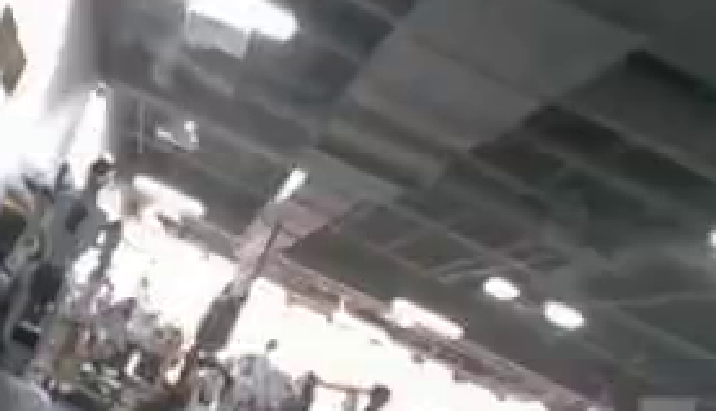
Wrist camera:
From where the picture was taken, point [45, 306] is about 489 centimeters away.
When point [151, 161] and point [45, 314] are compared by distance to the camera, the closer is point [45, 314].
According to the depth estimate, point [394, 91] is 662 centimeters from the camera.
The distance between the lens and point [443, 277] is 963 centimeters.
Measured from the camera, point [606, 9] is 451 centimeters away.
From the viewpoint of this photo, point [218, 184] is 927 centimeters away.
